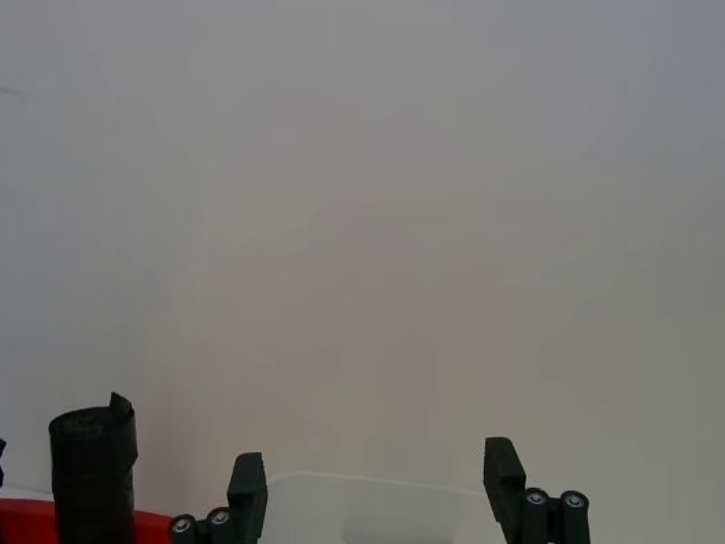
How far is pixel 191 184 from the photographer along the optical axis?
1.292 ft

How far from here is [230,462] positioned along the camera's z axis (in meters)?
0.453

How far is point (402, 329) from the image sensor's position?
400 millimetres

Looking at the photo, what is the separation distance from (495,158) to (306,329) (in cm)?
18.4

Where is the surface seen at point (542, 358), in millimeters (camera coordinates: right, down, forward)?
(130, 63, 390)

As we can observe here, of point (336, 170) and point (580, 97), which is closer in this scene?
point (580, 97)

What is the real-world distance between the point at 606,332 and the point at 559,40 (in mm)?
196

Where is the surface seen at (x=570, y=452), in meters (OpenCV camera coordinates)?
(0.160, 0.139, 0.406)

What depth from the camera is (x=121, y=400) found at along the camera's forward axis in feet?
1.173

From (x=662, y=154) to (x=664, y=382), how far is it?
16.1cm

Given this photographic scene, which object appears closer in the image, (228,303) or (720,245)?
(720,245)

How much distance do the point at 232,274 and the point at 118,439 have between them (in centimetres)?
14.0

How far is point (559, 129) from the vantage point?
0.347 meters

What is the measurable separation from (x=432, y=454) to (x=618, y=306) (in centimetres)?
18.0

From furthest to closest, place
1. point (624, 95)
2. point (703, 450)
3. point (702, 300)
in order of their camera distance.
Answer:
point (703, 450) → point (702, 300) → point (624, 95)

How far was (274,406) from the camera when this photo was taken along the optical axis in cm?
43.2

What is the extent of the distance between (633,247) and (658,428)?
0.140 meters

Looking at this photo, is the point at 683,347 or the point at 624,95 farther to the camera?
the point at 683,347

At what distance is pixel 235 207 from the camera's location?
0.394 m

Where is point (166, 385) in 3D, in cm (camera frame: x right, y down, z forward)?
(-16.2, 9.4, 44.0)

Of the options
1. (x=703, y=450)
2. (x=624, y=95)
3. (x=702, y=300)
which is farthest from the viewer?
(x=703, y=450)

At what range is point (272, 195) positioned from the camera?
0.387 m

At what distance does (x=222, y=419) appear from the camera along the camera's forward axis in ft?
1.452
